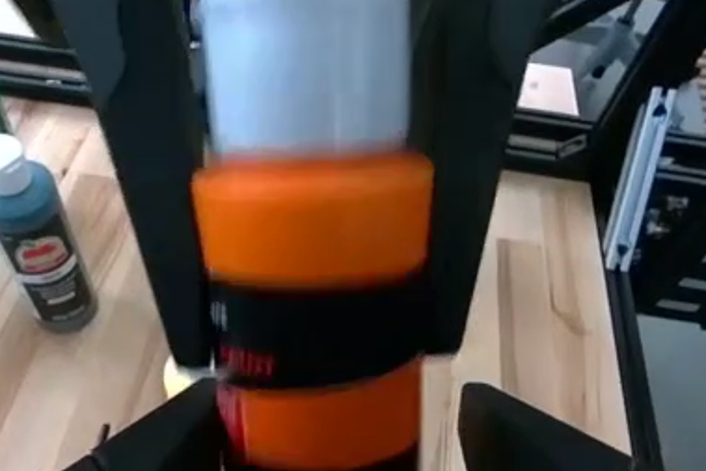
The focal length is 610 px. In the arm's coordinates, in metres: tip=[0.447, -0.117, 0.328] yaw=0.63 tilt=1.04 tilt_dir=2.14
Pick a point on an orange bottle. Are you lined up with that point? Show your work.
Orange bottle: at (315, 373)
Going straight down, the gripper lands at: (346, 419)
Offset right in the picture ≈ -0.009 m
Offset up in the picture ≈ -0.011 m, after correcting for the viewing angle (in raw pixels, the point is above the landing spot)
Picture right, in the arm's axes = (cos(yaw), sin(yaw)) = (cos(0.63), sin(0.63)) = (0.808, 0.589)
Picture up, in the arm's axes = (-sin(yaw), cos(yaw)) = (-0.589, 0.808)
Move = offset right × picture right + offset up × picture up = -0.009 × (0.808, 0.589) + (-0.011) × (-0.589, 0.808) = (-0.001, -0.014) m
Goal = tip + move = (0.447, -0.117) + (-0.001, -0.014) = (0.446, -0.131) m
Distance to move = √((-0.001)² + (-0.014)²) = 0.014 m
Lined up (within 0.02 m)? 0.014 < 0.02, so yes
